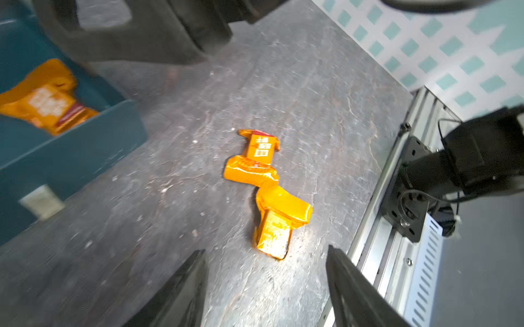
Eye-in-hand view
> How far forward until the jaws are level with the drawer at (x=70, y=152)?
7.0 centimeters.
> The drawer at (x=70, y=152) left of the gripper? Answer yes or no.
Yes.
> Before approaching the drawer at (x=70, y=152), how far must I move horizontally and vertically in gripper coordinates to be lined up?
Left: 15.5 centimeters, then up: 2.6 centimeters.
